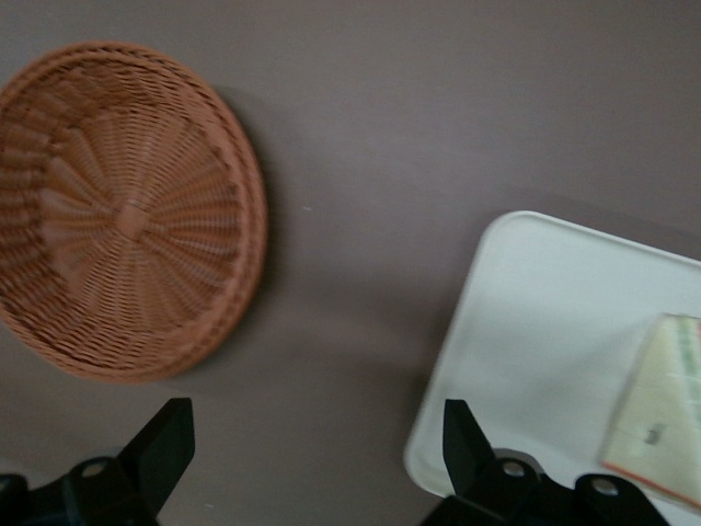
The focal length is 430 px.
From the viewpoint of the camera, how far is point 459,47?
13.84 inches

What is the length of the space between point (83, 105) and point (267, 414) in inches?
13.44

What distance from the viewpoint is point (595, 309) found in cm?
35.2

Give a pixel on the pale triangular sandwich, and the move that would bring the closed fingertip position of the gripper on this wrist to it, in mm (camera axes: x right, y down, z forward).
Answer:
[663, 411], offset (269, 66, 186)

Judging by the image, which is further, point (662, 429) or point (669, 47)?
point (662, 429)

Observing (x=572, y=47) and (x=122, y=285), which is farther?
(x=122, y=285)

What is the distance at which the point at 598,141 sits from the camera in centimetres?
34.0

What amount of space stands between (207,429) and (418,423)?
0.215 metres

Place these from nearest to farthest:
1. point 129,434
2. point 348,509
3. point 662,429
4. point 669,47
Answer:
1. point 669,47
2. point 662,429
3. point 348,509
4. point 129,434

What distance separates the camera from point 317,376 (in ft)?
1.329

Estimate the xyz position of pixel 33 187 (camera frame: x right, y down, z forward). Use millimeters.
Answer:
(-318, -80, 419)

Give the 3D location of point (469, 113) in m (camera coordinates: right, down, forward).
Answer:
(0.097, -0.130, 0.356)

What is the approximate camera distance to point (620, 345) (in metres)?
0.351

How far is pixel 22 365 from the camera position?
0.467 m

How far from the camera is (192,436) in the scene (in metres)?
0.151

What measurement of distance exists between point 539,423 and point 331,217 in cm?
25.8

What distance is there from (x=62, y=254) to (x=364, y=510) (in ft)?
1.294

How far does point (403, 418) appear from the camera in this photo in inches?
15.52
